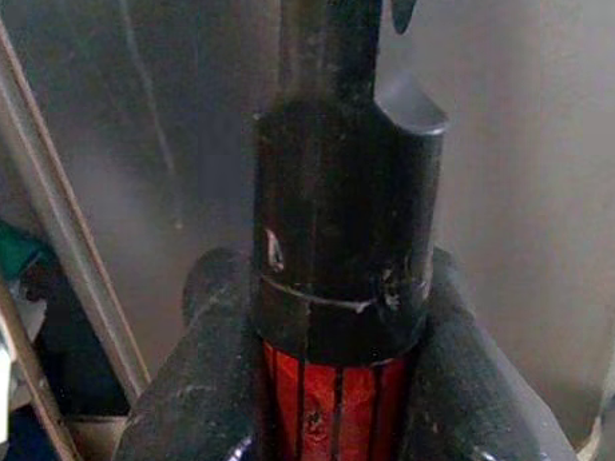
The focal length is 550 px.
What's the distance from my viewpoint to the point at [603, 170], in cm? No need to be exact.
roughly 54 cm

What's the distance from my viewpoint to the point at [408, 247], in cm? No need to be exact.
roughly 6 cm

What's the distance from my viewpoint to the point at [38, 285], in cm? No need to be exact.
roughly 64 cm

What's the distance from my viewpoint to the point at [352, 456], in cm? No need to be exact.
roughly 7 cm

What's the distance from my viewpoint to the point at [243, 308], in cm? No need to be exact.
roughly 7 cm

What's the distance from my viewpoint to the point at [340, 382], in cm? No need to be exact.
roughly 7 cm

